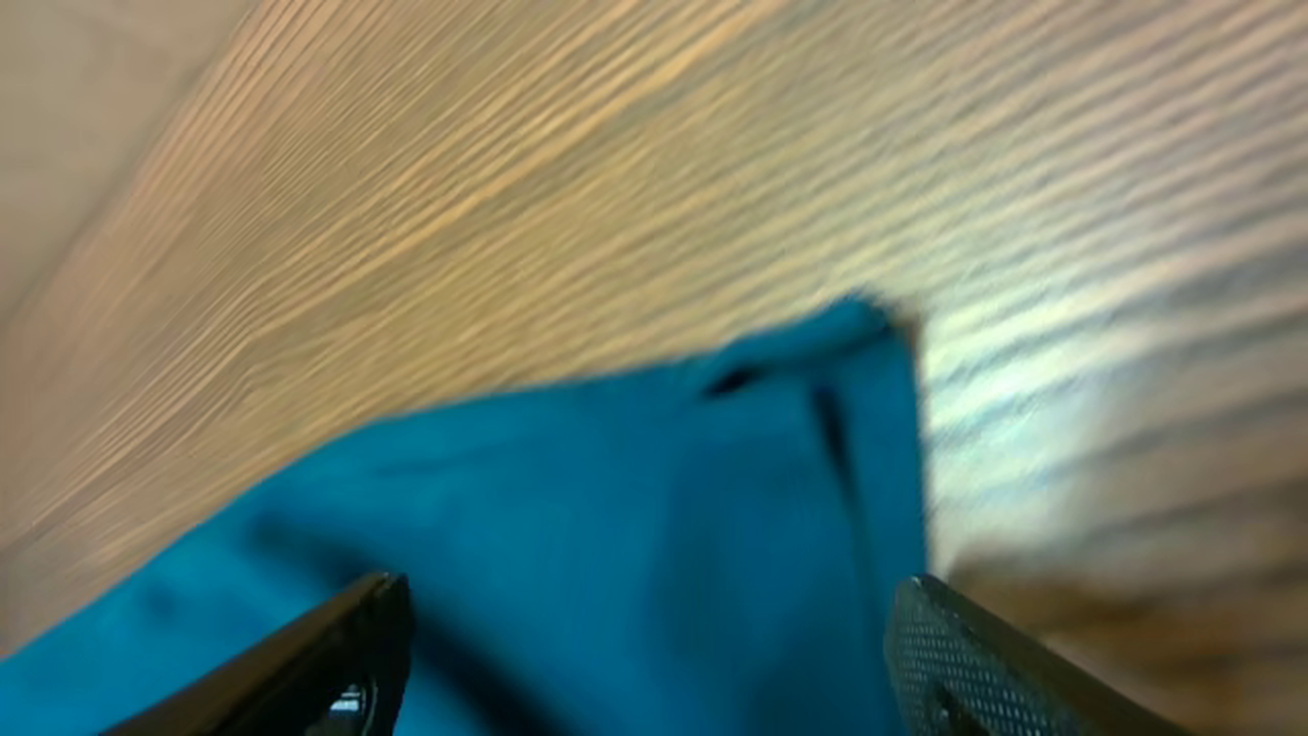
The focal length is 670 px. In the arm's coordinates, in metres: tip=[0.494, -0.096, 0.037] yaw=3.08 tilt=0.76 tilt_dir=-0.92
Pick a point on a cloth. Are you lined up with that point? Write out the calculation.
Cloth: pixel (646, 524)
Going straight down, the gripper lands at: (764, 564)
Offset right in the picture ≈ -0.028 m
Offset up in the picture ≈ 0.005 m
Picture right, in the arm's axes = (cos(yaw), sin(yaw)) = (cos(3.08), sin(3.08)) = (-0.998, 0.062)
Picture up, in the arm's axes = (-sin(yaw), cos(yaw)) = (-0.062, -0.998)
Move = offset right × picture right + offset up × picture up = -0.028 × (-0.998, 0.062) + 0.005 × (-0.062, -0.998) = (0.028, -0.007) m
Target = tip + move = (0.494, -0.096) + (0.028, -0.007) = (0.522, -0.103) m
Distance to move = √(0.028² + (-0.007)²) = 0.029 m
Lined up (within 0.02 m)? 0.029 ≥ 0.02, so no
